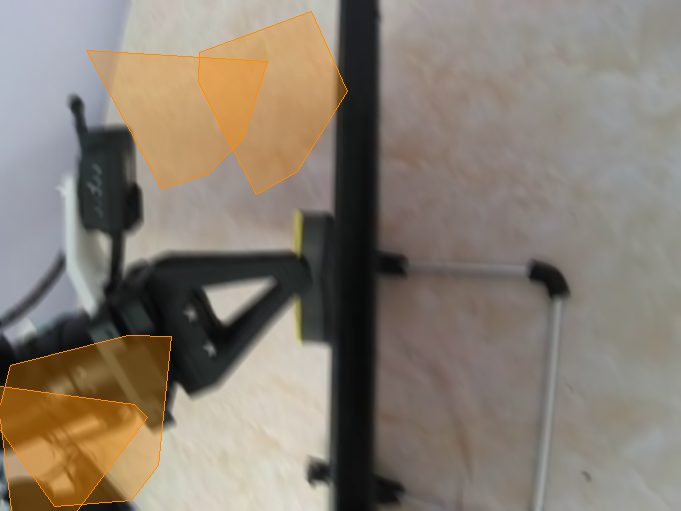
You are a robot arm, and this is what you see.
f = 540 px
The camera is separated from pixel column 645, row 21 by 25.7cm.
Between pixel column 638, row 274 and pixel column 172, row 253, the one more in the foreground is pixel column 638, row 274.
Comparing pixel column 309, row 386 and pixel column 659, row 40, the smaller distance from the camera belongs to pixel column 659, row 40.
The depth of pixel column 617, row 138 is 26.7cm.
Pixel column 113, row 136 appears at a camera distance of 24.5cm.
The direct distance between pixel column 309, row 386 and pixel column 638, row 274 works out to 25.0cm.
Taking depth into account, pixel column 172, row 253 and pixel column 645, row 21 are 29.1cm apart.
